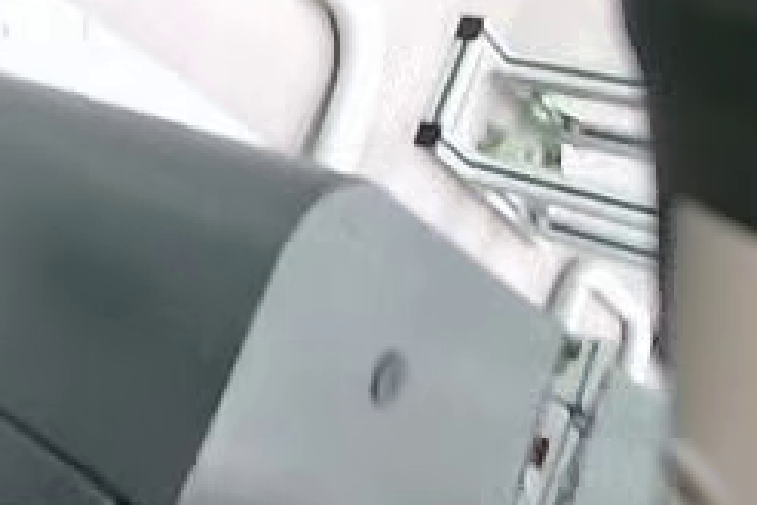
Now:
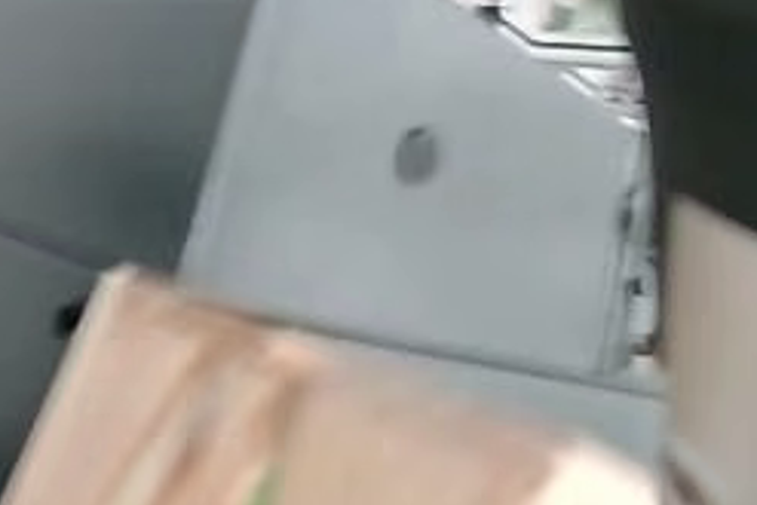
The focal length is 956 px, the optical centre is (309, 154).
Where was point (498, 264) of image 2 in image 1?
[438, 474]
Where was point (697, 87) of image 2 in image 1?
on the gripper
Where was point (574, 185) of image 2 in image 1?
[511, 395]
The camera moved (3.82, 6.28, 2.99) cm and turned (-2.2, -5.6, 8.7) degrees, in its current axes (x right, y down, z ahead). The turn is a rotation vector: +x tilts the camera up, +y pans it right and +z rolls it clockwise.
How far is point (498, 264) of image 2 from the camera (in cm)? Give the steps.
Match in image 1: (438, 474)
Lens distortion: small
Corrected for the turn = (438, 474) rotated by (2.2, 5.6, -8.7) degrees = (577, 410)
Disparity in y = 410 - 264 = 146 px
Pixels from centre = 410 - 154 = 256 px
Depth = (focal length × move down - pixels from centre × move ahead) / disparity = (956 × 6.28 - 256 × 2.99) / 146 = (6003.68 - 765.44) / 146 = 5238.24 / 146 = 35.9 cm
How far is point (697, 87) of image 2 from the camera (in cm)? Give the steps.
Match in image 1: it moves with the camera, so can't triangulate
Depth by eye ≈ 6.2 cm
